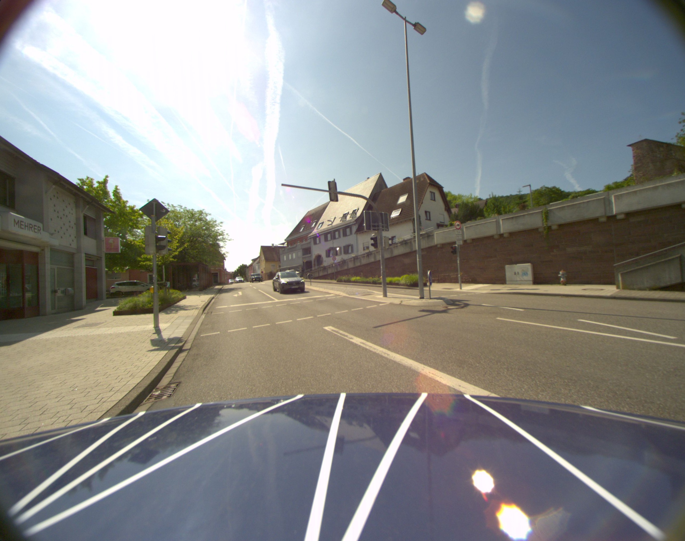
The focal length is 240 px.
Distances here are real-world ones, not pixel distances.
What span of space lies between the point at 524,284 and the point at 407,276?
1013 centimetres

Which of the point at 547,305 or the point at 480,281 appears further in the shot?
the point at 480,281

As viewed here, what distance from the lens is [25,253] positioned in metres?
8.93

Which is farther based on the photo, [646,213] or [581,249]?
[581,249]

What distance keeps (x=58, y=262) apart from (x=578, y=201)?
82.5ft

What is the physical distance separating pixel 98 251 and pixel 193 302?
6199 mm

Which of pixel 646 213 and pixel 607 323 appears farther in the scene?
pixel 646 213

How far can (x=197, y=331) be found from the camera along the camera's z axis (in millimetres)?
7673

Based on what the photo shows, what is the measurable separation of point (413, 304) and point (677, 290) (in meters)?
10.0

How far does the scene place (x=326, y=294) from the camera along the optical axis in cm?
1604

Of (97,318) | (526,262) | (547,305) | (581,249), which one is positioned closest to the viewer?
(547,305)

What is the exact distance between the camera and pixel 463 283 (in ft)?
62.5

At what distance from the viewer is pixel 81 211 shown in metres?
11.8

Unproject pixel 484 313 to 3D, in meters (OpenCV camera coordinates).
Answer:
(4.37, 1.27, 7.47)

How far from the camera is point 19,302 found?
8.81 m

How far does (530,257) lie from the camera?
1544 centimetres

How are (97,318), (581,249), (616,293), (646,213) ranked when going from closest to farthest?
(97,318) < (616,293) < (646,213) < (581,249)

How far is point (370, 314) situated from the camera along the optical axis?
8.58 meters

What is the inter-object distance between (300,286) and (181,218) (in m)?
19.5

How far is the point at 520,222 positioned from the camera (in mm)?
15374

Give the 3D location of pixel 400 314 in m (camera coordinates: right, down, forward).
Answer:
(1.96, 1.41, 8.27)

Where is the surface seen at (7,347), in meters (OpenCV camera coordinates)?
(-8.40, 1.84, 5.99)

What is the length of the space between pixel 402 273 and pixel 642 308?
56.3 ft
